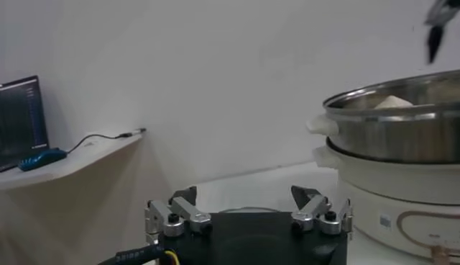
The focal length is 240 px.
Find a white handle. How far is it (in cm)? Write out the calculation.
Location: (321, 125)
Opposite edges: (307, 122), (338, 127)
Span in pixels = √((338 − 307)² + (127 − 122)²) = 31 px
Actual span ≈ 5.4 cm
Distance = focal length × actual span / span in pixels = 240 × 5.4 / 31 = 41.8 cm
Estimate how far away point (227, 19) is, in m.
0.69
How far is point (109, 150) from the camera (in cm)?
61.4
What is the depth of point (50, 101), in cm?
79.6
